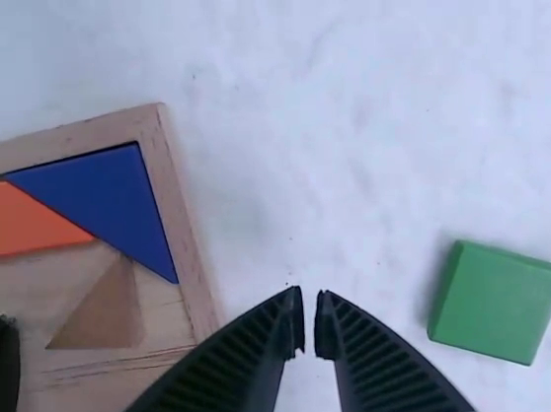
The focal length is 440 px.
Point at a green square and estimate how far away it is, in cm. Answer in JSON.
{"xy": [496, 301], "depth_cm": 14.7}
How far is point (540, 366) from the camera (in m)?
0.160
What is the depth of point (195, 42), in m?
0.141
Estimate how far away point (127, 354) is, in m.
0.167
